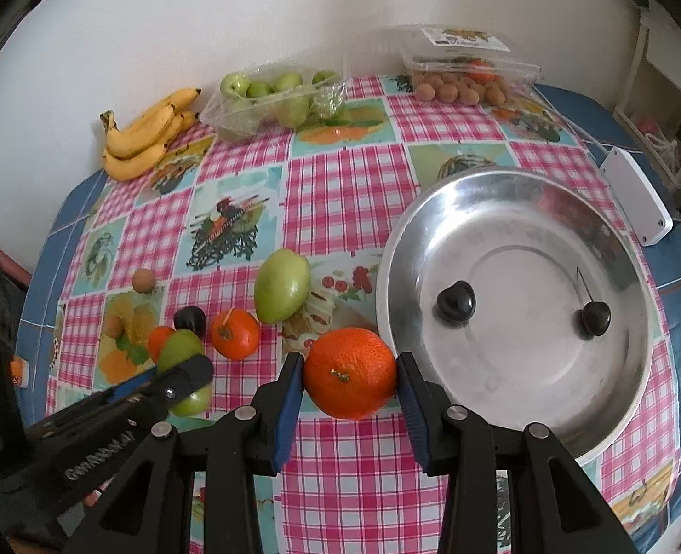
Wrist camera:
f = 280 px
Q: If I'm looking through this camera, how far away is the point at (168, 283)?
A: about 9.8 inches
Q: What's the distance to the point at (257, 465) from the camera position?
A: about 2.5 inches
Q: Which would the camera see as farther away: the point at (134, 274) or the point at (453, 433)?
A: the point at (134, 274)
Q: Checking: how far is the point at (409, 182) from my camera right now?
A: about 9.7 inches
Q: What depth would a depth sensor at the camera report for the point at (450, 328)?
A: about 7.2 inches
